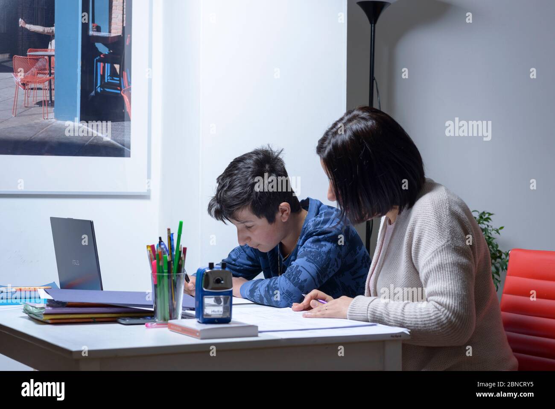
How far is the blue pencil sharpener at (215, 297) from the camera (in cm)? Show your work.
Opposite edges: (212, 262), (212, 324)
Physical size across the view ≈ 12.9 cm
Apparent size = 324 - 262 = 62 px
Focal length ≈ 1260 px
Depth = focal length * physical size / apparent size = 1260 * 12.9 / 62 = 262.2 cm
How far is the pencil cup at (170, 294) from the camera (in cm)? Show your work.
Opposite edges: (166, 273), (167, 321)
Physical size across the view ≈ 10.7 cm
Apparent size = sqrt((167 - 166)^2 + (321 - 273)^2) = 48 px
Depth = focal length * physical size / apparent size = 1260 * 10.7 / 48 = 280.9 cm
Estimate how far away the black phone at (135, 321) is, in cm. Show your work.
Opposite edges: (117, 321), (154, 320)
Physical size across the view ≈ 8.3 cm
Apparent size = sqrt((154 - 117)^2 + (321 - 320)^2) = 37 px
Depth = focal length * physical size / apparent size = 1260 * 8.3 / 37 = 282.6 cm
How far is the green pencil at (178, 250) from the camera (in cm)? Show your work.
Opposite edges: (180, 220), (175, 273)
Physical size across the view ≈ 11.7 cm
Apparent size = sqrt((180 - 175)^2 + (273 - 220)^2) = 53 px
Depth = focal length * physical size / apparent size = 1260 * 11.7 / 53 = 278.2 cm
